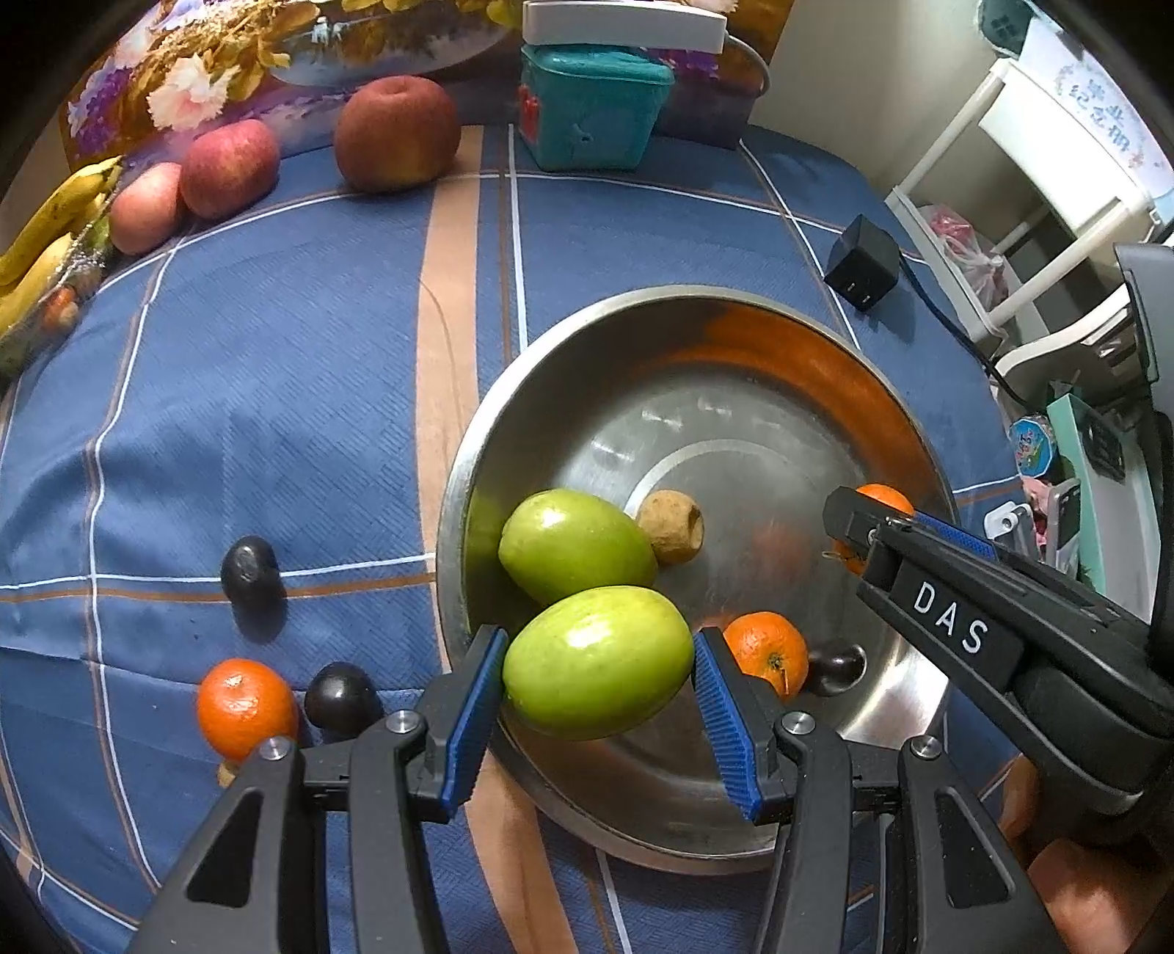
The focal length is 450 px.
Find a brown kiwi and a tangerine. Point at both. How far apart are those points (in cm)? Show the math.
Brown kiwi: at (671, 527), depth ≈ 15.4 cm
Tangerine: at (246, 707), depth ≈ 10.4 cm
Offset across the image ≈ 15.1 cm
Depth offset = 15.4 − 10.4 = 5.0 cm
Straight-line distance = √(offset across the image² + depth offset²) = √(15.1² + 5.0²) = 15.9 cm
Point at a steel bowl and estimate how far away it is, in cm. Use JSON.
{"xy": [866, 381], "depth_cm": 18.5}
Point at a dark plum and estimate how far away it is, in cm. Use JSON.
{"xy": [837, 663], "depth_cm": 15.5}
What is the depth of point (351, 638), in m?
0.14
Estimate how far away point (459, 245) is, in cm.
18.8
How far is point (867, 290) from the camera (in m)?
0.23
